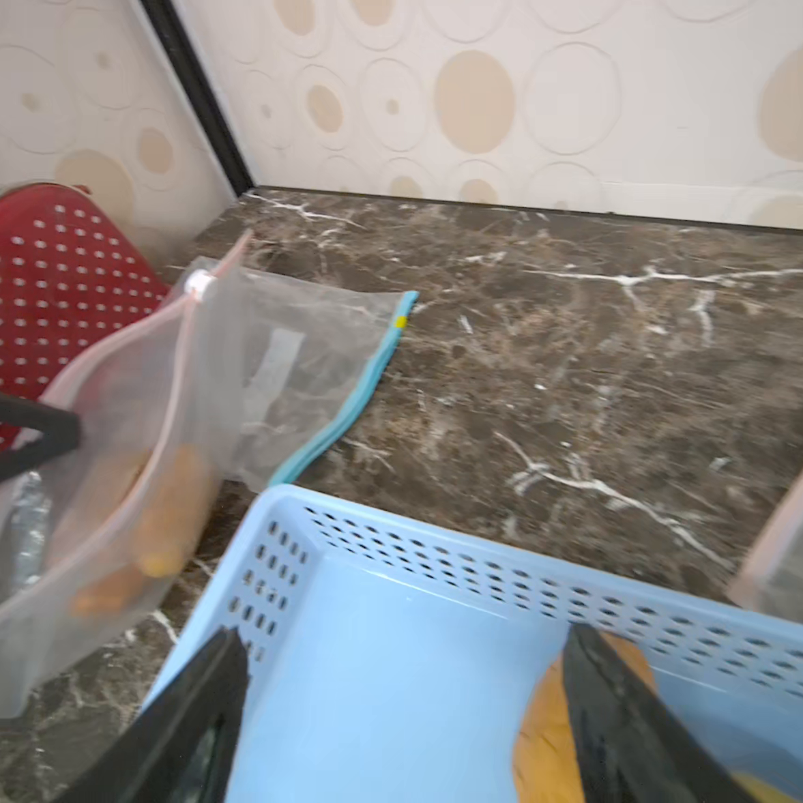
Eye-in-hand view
- Where is the potato @ column 542, row 728 relative to my fingertips, in my own frame in cm?
- Right: 6.5 cm, down: 14.2 cm and forward: 6.5 cm
- Estimate how much forward motion is left before the fingertips come level with the blue zip @ column 315, row 368. Give it in cm.
- 35.5 cm
- How far across, left or right, is the blue zip @ column 315, row 368 from the jaws in cm?
- Left: 9.0 cm
